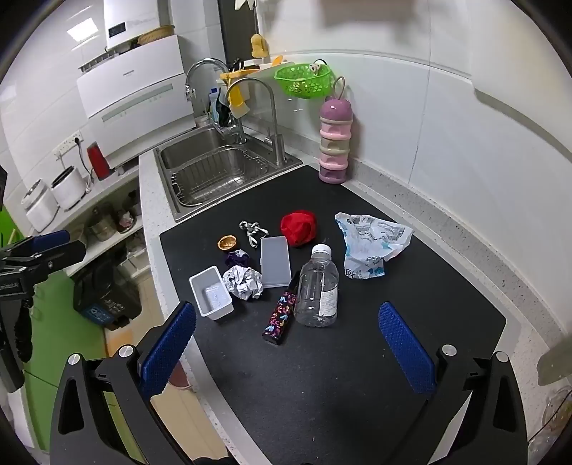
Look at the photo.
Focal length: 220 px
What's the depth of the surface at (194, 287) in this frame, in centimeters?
33.8 centimeters

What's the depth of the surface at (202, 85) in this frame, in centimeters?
100.7 centimeters

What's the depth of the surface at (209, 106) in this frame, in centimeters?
111.1 centimeters

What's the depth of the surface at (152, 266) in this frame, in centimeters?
41.1 centimeters

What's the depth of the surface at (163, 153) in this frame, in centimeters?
92.5 centimeters

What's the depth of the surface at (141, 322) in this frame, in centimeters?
116.9 centimeters

